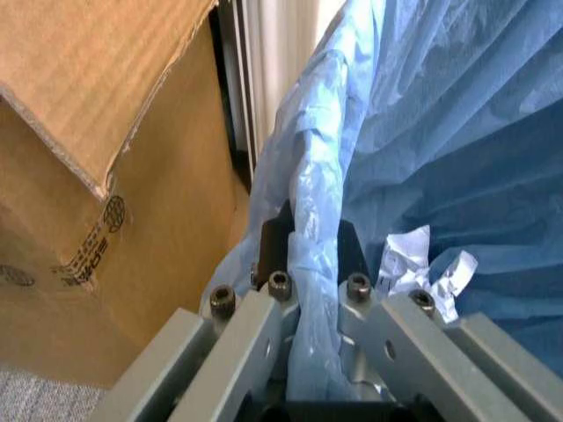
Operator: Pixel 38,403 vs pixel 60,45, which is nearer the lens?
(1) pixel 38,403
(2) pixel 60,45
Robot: (2) pixel 60,45
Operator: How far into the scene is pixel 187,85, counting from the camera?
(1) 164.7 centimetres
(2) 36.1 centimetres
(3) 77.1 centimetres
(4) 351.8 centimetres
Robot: (2) 36.1 centimetres
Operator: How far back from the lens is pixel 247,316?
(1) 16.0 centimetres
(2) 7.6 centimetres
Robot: (2) 7.6 centimetres
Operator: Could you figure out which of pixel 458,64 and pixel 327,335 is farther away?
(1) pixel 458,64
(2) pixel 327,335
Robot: (1) pixel 458,64
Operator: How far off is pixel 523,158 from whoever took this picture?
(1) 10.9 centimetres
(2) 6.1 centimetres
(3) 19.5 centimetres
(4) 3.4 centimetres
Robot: (3) 19.5 centimetres
